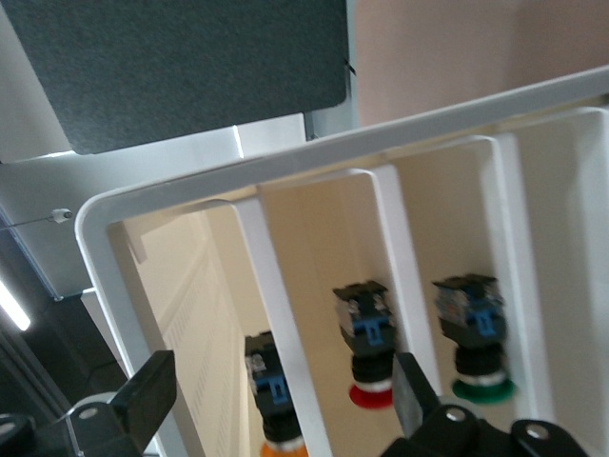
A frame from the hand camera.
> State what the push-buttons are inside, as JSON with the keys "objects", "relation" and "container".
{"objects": "push-buttons", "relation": "in", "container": "white divided tray"}
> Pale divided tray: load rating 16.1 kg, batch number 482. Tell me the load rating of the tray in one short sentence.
The tray's load rating is 16.1 kg.
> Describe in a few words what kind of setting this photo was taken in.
Indoors, at a robot workstation
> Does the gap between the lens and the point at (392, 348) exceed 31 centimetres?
No.
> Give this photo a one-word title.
Compartments
